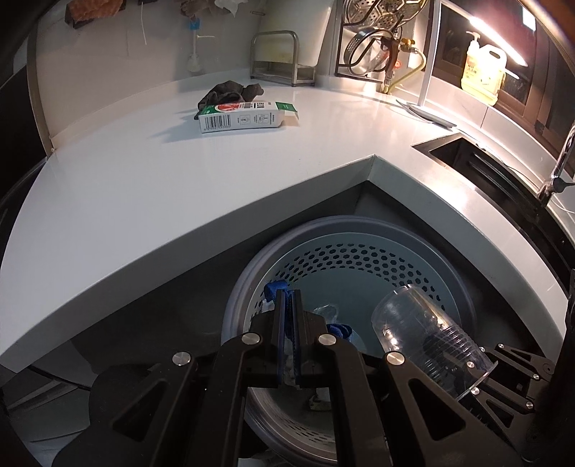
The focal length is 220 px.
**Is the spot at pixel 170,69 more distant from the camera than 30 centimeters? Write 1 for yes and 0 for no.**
1

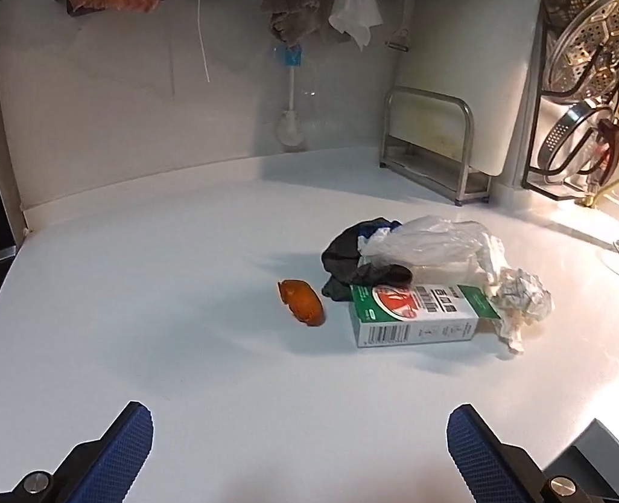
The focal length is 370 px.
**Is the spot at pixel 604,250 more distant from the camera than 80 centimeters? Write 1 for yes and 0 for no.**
0

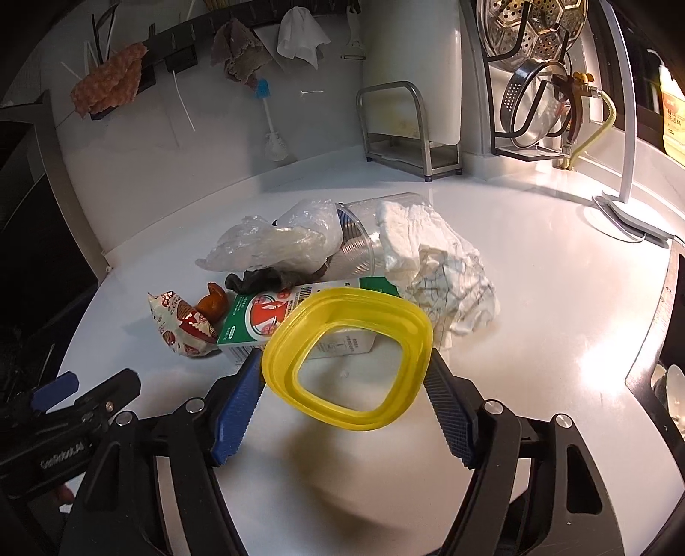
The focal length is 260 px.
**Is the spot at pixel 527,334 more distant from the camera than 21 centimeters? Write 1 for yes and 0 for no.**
0

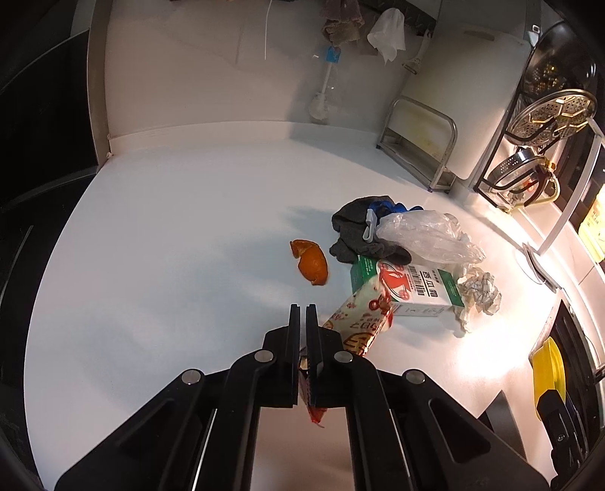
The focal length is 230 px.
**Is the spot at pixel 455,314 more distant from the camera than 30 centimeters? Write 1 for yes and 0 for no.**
0

